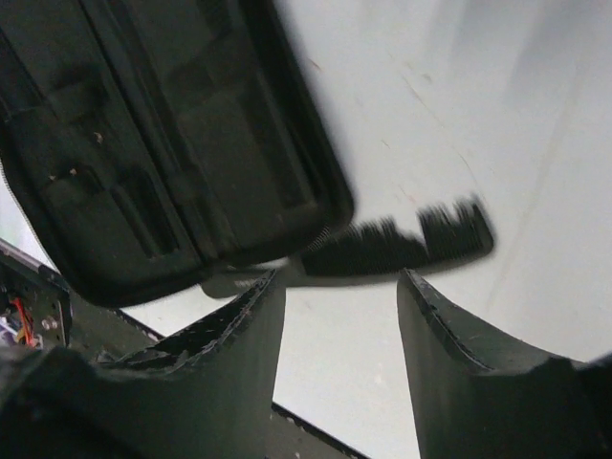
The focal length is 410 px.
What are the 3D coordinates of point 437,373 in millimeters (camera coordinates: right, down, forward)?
(28, 30, 84)

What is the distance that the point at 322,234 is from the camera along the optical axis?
230 millimetres

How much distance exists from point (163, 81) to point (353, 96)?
120 mm

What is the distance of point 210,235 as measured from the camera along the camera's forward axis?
27.8 cm

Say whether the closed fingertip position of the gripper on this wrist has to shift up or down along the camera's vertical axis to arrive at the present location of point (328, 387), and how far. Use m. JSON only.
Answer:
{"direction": "down", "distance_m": 0.092}

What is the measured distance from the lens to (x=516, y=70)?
0.165 meters

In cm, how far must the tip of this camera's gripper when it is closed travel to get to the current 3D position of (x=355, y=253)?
8.8

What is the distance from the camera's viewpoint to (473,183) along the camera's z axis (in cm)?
18.9

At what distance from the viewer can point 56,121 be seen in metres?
0.281

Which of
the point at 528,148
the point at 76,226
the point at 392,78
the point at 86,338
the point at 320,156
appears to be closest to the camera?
the point at 528,148

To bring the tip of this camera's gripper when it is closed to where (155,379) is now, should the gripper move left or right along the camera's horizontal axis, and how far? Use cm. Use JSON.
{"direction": "left", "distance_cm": 3.0}

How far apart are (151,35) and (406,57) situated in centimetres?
15.2

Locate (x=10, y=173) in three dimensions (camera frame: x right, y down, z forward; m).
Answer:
(-0.195, -0.037, 0.288)

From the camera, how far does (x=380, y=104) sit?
0.200 meters

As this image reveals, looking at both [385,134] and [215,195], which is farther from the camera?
[215,195]

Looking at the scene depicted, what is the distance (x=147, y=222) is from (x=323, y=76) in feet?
0.512

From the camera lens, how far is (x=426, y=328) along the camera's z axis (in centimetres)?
9.4

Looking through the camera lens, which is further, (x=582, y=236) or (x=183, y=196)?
(x=183, y=196)

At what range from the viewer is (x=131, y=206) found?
0.935 ft

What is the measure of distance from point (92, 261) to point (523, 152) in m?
0.281

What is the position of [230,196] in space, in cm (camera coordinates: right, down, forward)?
(-4.6, -2.0, 25.9)

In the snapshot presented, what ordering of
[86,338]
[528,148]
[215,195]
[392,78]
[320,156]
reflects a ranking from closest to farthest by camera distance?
[528,148] < [392,78] < [320,156] < [215,195] < [86,338]

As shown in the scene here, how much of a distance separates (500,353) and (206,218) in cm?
22.8

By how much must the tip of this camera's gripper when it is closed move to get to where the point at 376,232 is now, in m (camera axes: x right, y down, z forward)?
(0.026, -0.016, 0.075)

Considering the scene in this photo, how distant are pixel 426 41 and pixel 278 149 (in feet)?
0.301

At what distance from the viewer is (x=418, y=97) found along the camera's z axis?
0.189 metres

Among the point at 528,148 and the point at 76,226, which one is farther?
the point at 76,226
